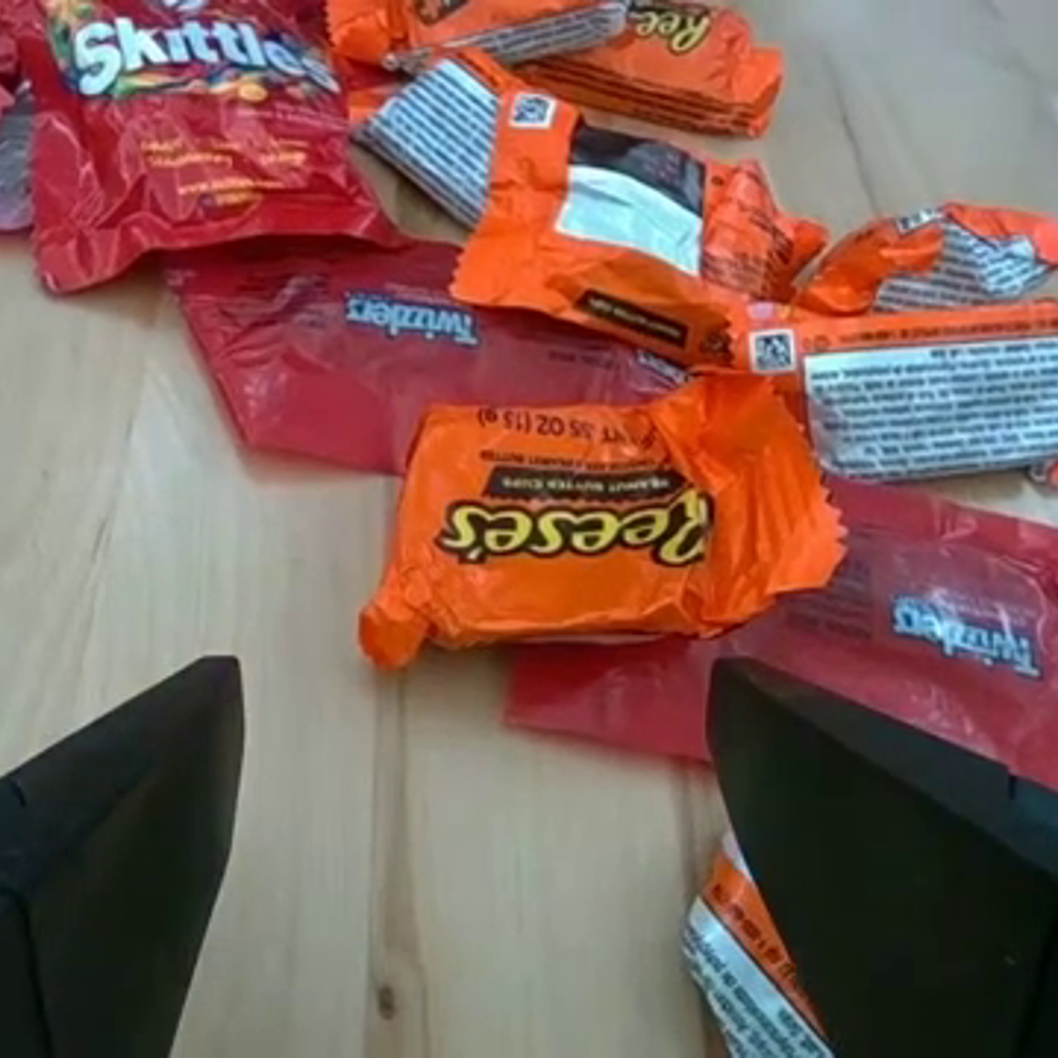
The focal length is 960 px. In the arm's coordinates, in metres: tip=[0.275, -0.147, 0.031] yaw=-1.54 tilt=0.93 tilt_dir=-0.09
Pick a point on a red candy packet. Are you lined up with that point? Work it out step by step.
Red candy packet: at (342, 342)
Where the gripper would land if it went straight down: (431, 809)
Error right in the picture ≈ -0.017 m
Error up in the picture ≈ 0.086 m
Picture right, in the arm's axes = (cos(yaw), sin(yaw)) = (cos(-1.54), sin(-1.54)) = (0.031, -1.000)
Picture up, in the arm's axes = (-sin(yaw), cos(yaw)) = (1.000, 0.031)
Move = error right × picture right + error up × picture up = -0.017 × (0.031, -1.000) + 0.086 × (1.000, 0.031) = (0.085, 0.020) m
Goal = tip + move = (0.275, -0.147) + (0.085, 0.020) = (0.360, -0.127) m
Distance to move = √(0.085² + 0.020²) = 0.087 m
Lined up (within 0.02 m)? 0.087 ≥ 0.02, so no
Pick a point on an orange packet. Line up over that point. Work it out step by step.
Orange packet: at (595, 518)
Where the gripper would land if it went straight down: (431, 809)
Error right in the picture ≈ 0.024 m
Error up in the picture ≈ 0.043 m
Picture right, in the arm's axes = (cos(yaw), sin(yaw)) = (cos(-1.54), sin(-1.54)) = (0.031, -1.000)
Picture up, in the arm's axes = (-sin(yaw), cos(yaw)) = (1.000, 0.031)
Move = error right × picture right + error up × picture up = 0.024 × (0.031, -1.000) + 0.043 × (1.000, 0.031) = (0.044, -0.023) m
Goal = tip + move = (0.275, -0.147) + (0.044, -0.023) = (0.319, -0.170) m
Distance to move = √(0.044² + (-0.023)²) = 0.050 m
Lined up already (within 0.02 m)? 0.050 ≥ 0.02, so no
